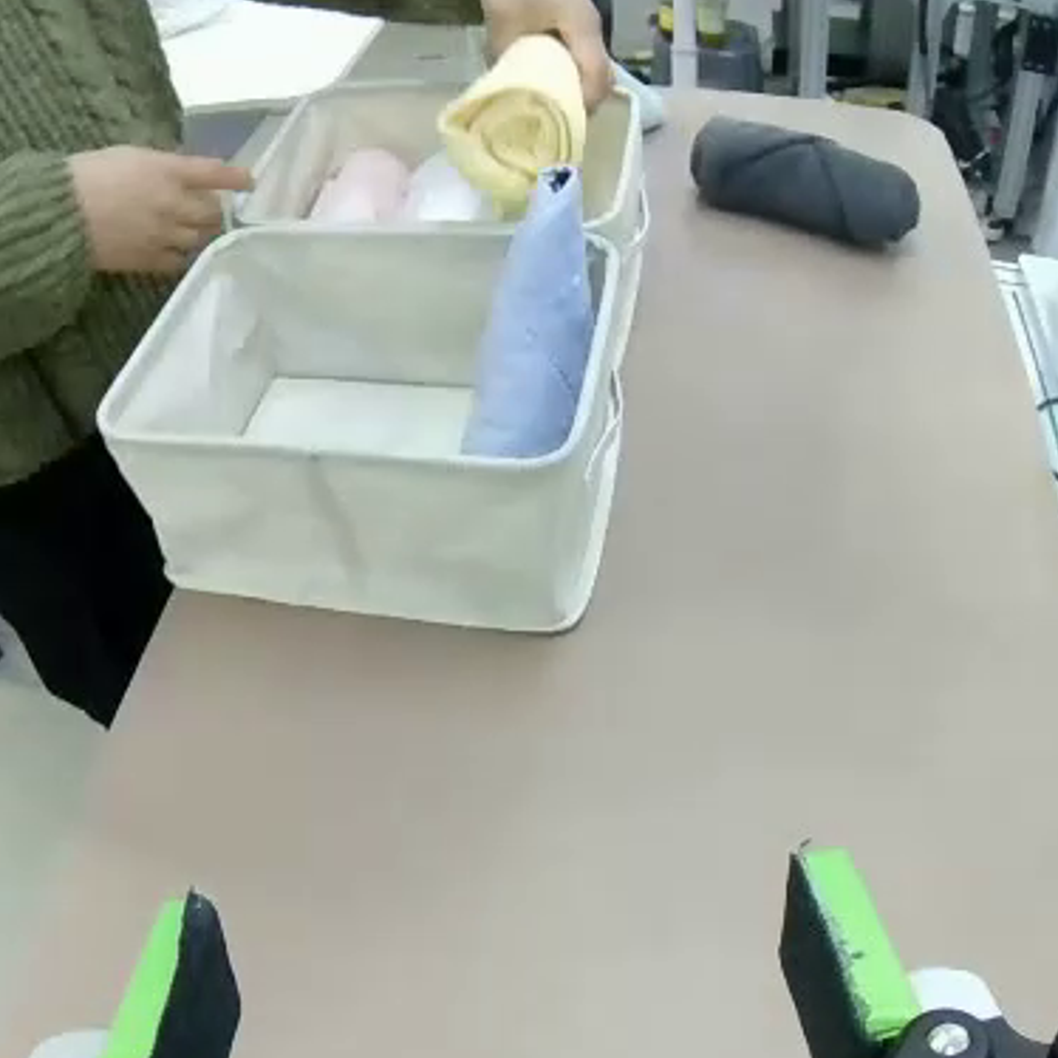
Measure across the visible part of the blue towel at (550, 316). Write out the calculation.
Real size ≈ 5.9 cm
Edges: (494, 306), (592, 325)
Size in pixels = √((592 − 494)² + (325 − 306)²) = 100 px
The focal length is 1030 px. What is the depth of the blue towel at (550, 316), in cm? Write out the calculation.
Depth = focal length × real size ÷ size in pixels = 1030 × 5.9 ÷ 100 = 60.8 cm
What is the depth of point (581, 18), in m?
0.622
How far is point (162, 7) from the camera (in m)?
1.397
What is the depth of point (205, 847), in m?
0.554
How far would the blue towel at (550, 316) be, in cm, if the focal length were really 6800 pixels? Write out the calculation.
Depth = focal length × real size ÷ size in pixels = 6800 × 5.9 ÷ 100 = 401.2 cm
